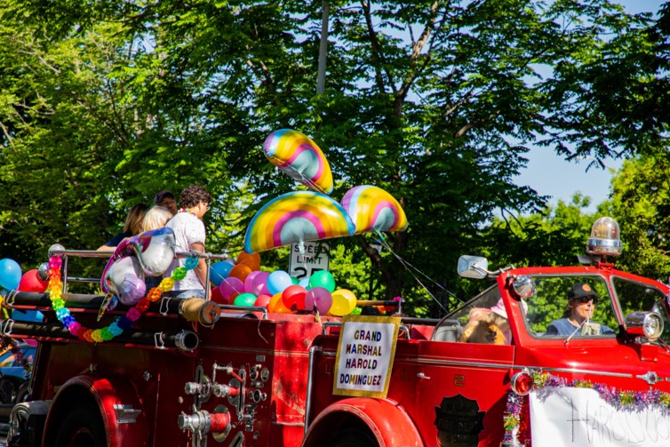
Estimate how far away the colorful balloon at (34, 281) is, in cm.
1996.9
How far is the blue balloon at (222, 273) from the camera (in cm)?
1951.6
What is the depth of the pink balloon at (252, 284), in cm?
1860.9
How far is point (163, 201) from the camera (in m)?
19.047
